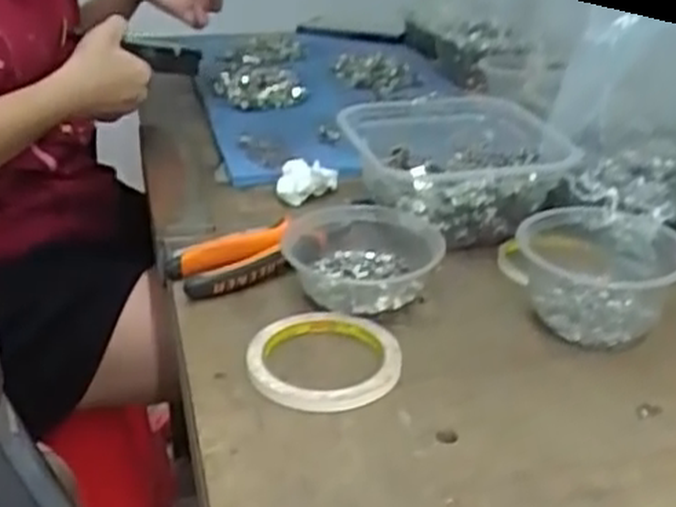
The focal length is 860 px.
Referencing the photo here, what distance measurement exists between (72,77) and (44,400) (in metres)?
0.353

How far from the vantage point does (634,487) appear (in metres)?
0.460

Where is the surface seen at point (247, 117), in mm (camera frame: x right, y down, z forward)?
(-103, -154, 983)

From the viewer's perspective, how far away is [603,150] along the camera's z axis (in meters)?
0.751

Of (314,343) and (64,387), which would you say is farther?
(64,387)

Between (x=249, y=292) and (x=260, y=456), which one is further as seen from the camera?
(x=249, y=292)

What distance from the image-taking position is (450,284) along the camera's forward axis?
667 millimetres

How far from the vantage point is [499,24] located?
1141mm

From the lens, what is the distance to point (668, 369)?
1.833 feet

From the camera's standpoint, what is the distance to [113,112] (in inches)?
33.10

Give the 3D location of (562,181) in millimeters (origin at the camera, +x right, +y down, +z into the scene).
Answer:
(181, -58, 689)

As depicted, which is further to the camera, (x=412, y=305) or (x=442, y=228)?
(x=442, y=228)

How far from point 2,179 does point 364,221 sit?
41.8 centimetres

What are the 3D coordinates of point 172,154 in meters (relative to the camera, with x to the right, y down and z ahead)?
(-0.180, -0.107, 0.947)

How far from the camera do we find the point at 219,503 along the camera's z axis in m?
0.446

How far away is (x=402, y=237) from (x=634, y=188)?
0.199 m

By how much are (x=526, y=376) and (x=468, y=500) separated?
0.424ft

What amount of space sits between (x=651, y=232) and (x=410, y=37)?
0.622m

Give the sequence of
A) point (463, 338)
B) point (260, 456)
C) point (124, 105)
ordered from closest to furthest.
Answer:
point (260, 456) → point (463, 338) → point (124, 105)

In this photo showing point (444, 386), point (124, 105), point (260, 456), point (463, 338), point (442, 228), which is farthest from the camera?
point (124, 105)

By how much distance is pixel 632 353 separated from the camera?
22.46 inches

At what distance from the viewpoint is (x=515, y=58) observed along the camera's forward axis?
1044mm

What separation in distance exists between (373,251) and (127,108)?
0.325 meters
